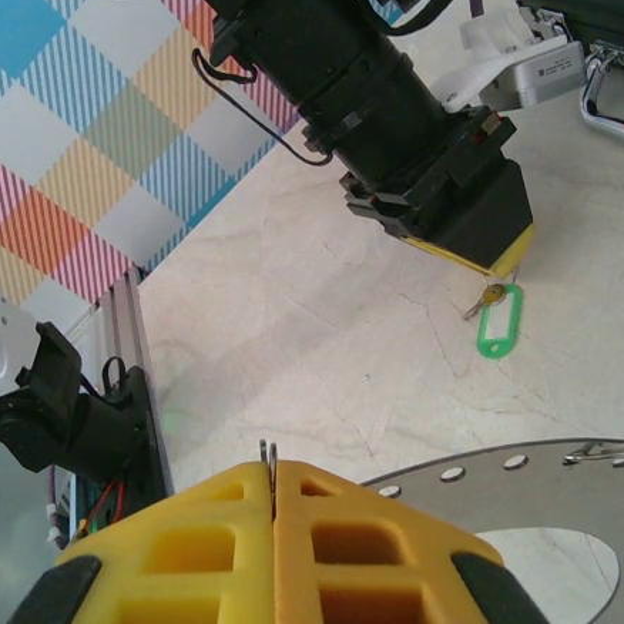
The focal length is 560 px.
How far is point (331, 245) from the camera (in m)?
0.48
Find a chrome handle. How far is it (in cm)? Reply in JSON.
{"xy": [604, 57], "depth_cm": 34.1}
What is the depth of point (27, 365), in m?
0.40
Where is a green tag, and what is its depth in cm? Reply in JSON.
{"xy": [500, 318], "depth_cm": 32.3}
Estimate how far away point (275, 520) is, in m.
0.07
